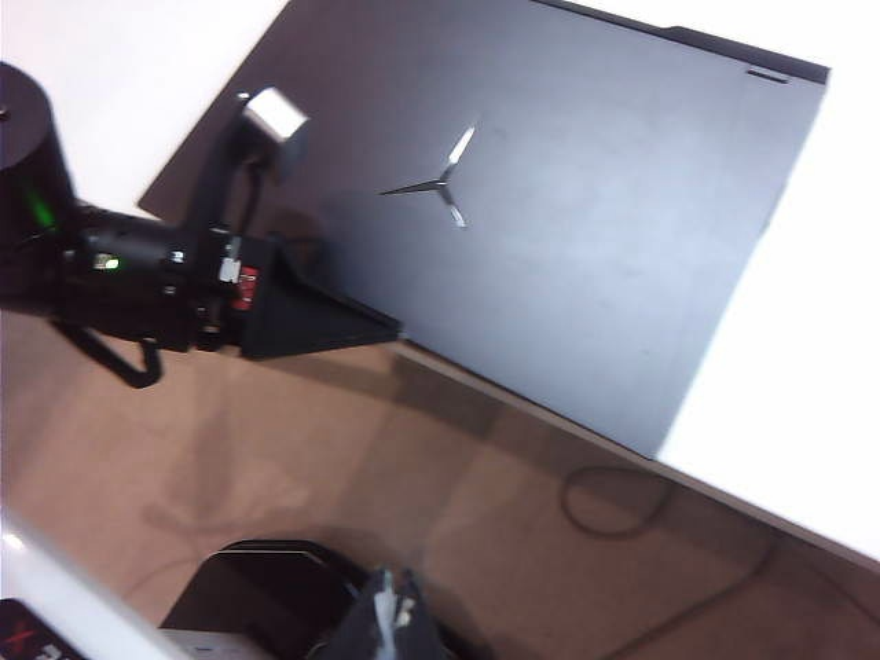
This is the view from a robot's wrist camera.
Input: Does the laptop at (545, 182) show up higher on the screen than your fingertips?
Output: yes
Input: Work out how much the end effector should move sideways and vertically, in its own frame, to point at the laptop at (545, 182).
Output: right 61 mm, down 40 mm
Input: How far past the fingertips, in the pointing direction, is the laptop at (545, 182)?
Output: approx. 306 mm
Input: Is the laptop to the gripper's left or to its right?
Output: right
